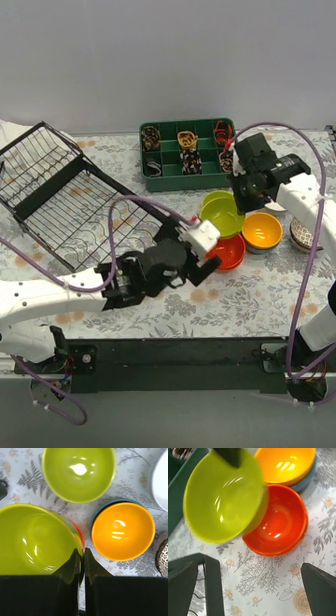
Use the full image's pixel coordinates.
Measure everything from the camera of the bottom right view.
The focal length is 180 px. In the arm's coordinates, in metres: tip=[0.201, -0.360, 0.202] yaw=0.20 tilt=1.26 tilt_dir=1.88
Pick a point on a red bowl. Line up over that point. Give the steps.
Red bowl: at (279, 523)
Where the gripper would land: (281, 591)
Error right in the image: about 0.007 m
Error up in the image: about 0.112 m
Image right, in the arm's axes = (cos(yaw), sin(yaw)) = (cos(0.20), sin(0.20)) = (0.980, 0.199)
Image up, in the arm's axes = (-sin(yaw), cos(yaw)) = (-0.199, 0.980)
Move = error right * image right + error up * image up = 0.007 * (0.980, 0.199) + 0.112 * (-0.199, 0.980) = (-0.015, 0.111) m
Goal = tip + move = (0.201, -0.360) + (-0.015, 0.111) = (0.186, -0.249) m
Distance to move = sqrt((-0.015)^2 + 0.111^2) = 0.112 m
Lined up already (within 0.02 m)? 0.112 >= 0.02, so no
